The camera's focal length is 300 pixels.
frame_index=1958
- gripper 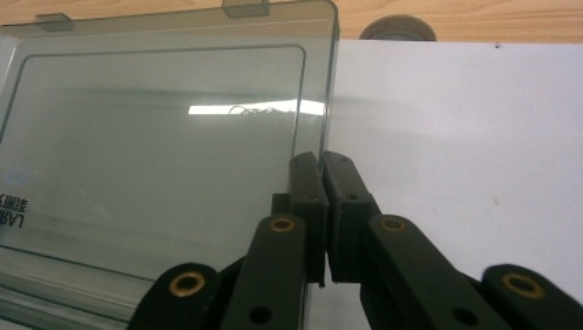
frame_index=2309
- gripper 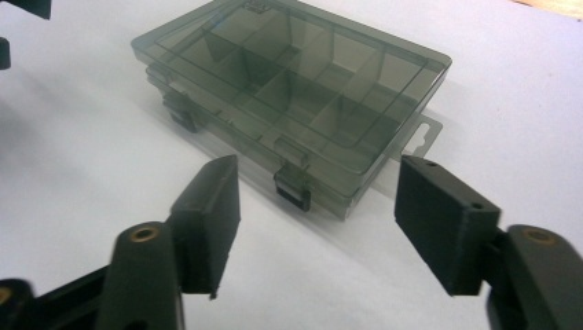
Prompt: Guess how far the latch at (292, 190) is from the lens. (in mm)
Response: about 191 mm

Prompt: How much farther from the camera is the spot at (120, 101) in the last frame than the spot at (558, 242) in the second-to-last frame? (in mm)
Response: 162 mm

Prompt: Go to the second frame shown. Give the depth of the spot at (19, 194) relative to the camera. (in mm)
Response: about 242 mm

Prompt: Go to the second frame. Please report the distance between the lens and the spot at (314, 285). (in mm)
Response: about 186 mm

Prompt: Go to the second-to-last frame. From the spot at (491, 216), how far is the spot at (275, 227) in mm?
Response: about 112 mm

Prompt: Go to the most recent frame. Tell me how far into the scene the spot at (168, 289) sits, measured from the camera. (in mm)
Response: about 53 mm

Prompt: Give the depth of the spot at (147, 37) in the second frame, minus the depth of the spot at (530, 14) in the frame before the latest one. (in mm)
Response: 69 mm

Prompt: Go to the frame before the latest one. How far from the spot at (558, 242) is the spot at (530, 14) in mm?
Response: about 144 mm

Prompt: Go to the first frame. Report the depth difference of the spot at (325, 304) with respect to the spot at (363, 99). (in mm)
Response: about -32 mm

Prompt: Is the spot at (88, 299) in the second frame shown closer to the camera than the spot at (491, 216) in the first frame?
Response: yes

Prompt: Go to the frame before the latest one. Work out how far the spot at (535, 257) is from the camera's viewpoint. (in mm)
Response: about 124 mm

